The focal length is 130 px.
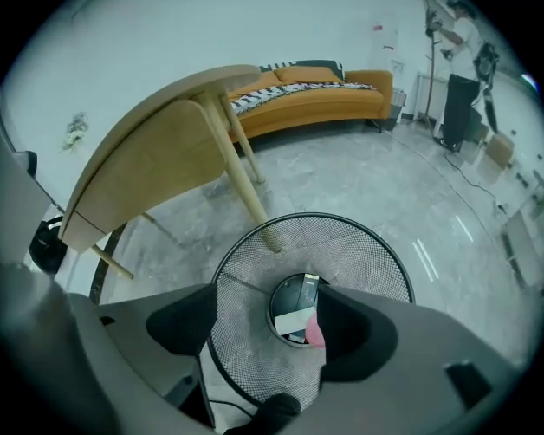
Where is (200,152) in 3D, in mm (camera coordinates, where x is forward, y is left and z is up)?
(147, 91, 85)

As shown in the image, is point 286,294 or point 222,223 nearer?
point 286,294

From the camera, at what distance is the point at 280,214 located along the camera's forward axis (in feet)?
1.756

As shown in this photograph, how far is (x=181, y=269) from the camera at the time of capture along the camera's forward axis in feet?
1.505

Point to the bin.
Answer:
(366, 256)

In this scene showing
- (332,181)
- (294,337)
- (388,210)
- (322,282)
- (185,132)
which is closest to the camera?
(185,132)

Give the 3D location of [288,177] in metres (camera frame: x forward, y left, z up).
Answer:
(0.679, -0.090, 0.214)

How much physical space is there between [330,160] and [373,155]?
12.19 inches

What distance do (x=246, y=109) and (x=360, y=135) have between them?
0.907 metres

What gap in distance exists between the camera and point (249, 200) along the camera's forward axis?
0.288 meters

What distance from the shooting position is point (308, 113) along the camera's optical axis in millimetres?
707

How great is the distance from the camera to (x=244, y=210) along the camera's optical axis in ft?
1.963

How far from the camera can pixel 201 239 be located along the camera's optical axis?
537mm

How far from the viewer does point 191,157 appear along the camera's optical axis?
14.9cm

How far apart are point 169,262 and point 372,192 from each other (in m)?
0.980

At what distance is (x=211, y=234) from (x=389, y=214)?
749mm

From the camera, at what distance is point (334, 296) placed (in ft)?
0.202

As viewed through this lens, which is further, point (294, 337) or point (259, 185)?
point (259, 185)
